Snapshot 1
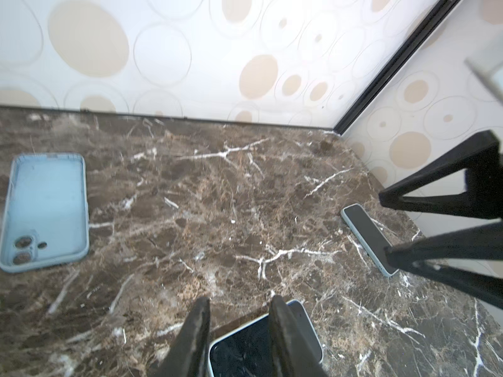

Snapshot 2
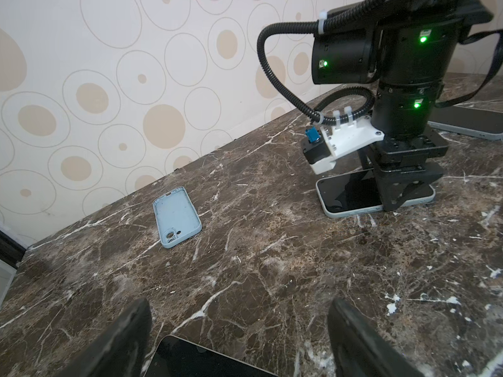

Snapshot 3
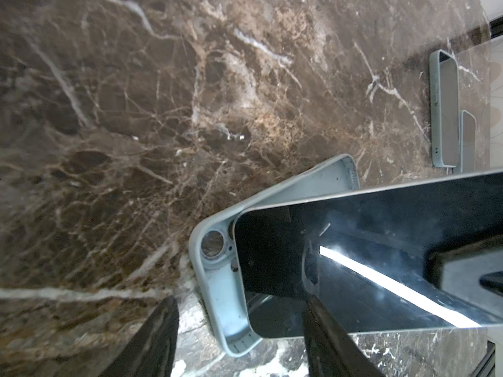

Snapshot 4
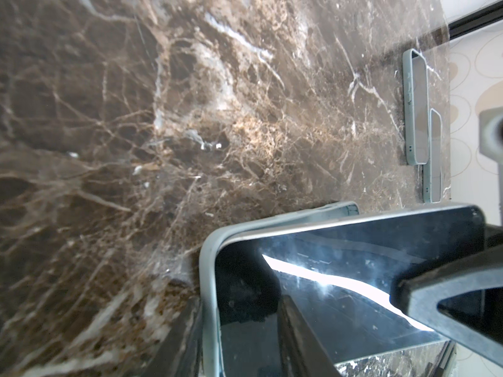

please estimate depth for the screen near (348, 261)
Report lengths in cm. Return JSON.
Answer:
{"answer_cm": 10.7}
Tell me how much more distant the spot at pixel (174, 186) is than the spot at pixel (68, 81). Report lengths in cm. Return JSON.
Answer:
{"answer_cm": 2.4}
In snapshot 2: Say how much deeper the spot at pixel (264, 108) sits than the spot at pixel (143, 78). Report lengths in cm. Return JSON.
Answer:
{"answer_cm": 18.9}
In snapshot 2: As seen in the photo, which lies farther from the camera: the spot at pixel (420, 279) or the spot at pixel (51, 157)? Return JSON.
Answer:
{"answer": "spot at pixel (51, 157)"}
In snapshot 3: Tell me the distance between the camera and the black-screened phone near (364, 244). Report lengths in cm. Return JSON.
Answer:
{"answer_cm": 10.8}
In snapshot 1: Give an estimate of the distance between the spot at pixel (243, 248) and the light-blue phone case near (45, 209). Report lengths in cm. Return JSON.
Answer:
{"answer_cm": 26.2}
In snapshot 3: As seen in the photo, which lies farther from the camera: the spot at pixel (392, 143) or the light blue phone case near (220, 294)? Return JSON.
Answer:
{"answer": "spot at pixel (392, 143)"}
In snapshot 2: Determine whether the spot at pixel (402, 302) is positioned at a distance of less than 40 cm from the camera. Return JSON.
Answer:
{"answer": true}
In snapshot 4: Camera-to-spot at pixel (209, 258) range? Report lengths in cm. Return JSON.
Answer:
{"answer_cm": 9.2}
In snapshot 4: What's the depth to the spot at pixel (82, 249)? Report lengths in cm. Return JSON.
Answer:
{"answer_cm": 7.0}
